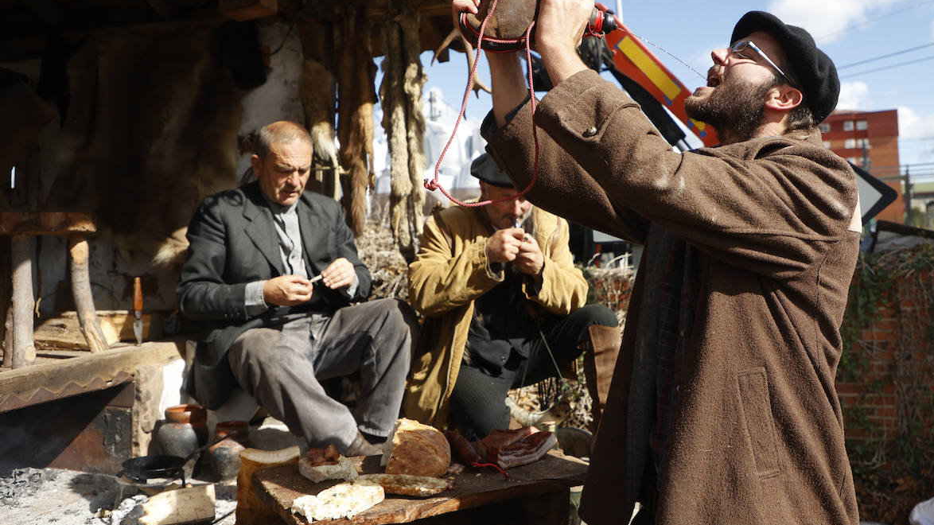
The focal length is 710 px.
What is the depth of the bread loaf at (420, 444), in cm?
255.9
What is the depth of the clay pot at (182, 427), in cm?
363.7
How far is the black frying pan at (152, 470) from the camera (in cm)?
339.5
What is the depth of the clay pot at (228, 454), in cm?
349.4
